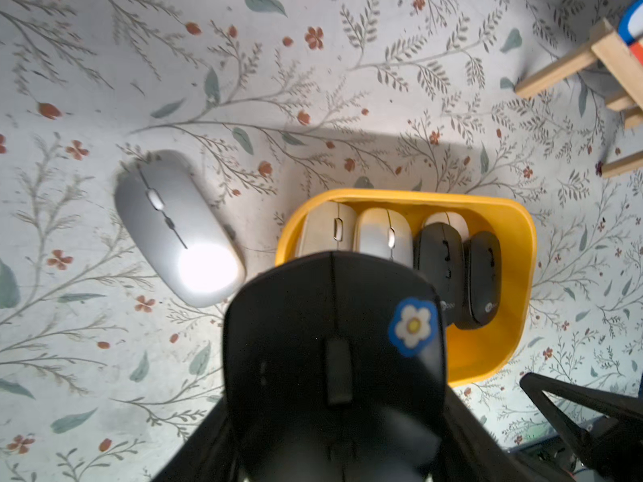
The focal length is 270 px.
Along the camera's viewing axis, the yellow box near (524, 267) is 25 cm out.
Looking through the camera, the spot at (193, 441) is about 7 cm away.
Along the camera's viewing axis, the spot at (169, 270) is 20 cm out.
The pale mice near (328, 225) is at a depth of 22 cm.
